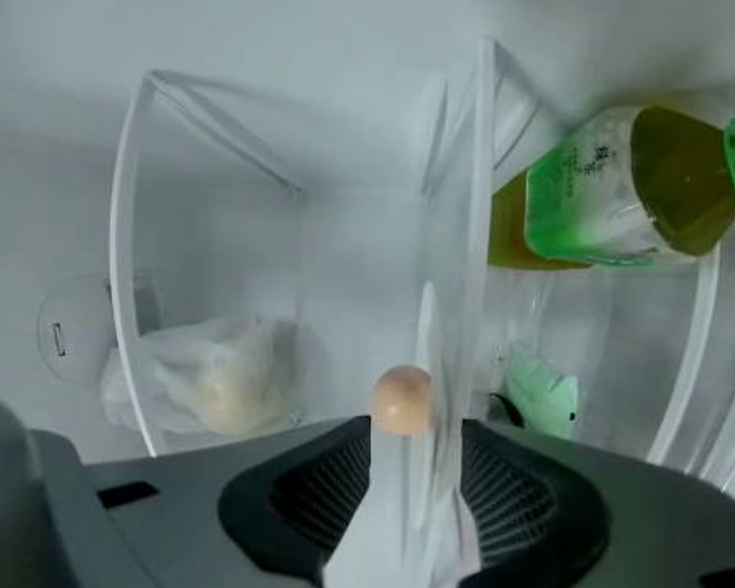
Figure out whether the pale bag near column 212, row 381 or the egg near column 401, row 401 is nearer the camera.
egg

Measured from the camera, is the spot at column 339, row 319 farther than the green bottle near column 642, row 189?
Yep.

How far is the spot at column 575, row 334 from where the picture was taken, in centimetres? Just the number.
31.6

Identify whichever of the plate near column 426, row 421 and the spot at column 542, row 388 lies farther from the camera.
spot at column 542, row 388

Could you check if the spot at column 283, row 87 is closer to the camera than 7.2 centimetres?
Nope.

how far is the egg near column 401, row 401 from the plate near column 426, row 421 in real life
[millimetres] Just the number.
17

